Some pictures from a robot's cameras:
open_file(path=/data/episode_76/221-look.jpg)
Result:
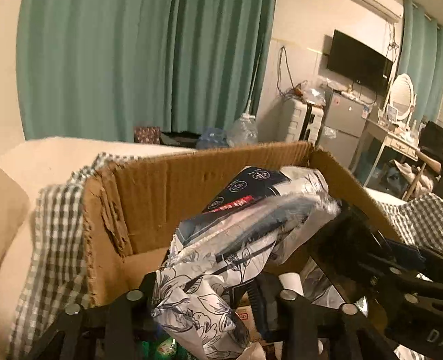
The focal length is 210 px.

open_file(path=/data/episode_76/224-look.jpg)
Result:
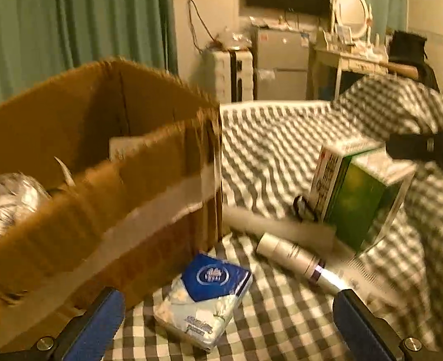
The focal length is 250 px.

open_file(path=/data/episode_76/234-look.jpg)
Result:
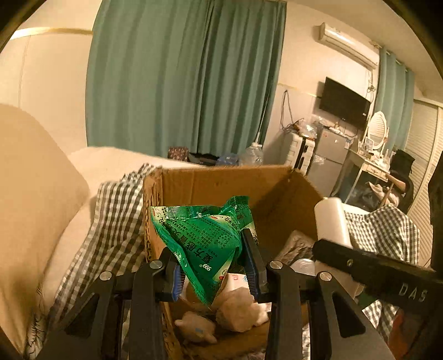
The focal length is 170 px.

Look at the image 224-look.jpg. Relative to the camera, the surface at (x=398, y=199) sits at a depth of 0.7 feet.
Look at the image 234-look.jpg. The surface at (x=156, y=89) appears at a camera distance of 3.5 feet.
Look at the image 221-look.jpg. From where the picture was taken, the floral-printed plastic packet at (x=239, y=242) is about 0.3 feet away.
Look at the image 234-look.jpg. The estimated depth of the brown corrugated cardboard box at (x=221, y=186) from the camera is 0.9 feet.
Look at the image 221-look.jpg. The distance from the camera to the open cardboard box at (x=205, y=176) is 0.7 feet.
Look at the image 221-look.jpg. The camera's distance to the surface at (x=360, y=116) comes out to 4.8 feet.
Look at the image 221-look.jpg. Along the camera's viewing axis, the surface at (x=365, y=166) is 5.7 feet out.
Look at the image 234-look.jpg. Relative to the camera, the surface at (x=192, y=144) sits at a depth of 7.2 feet.
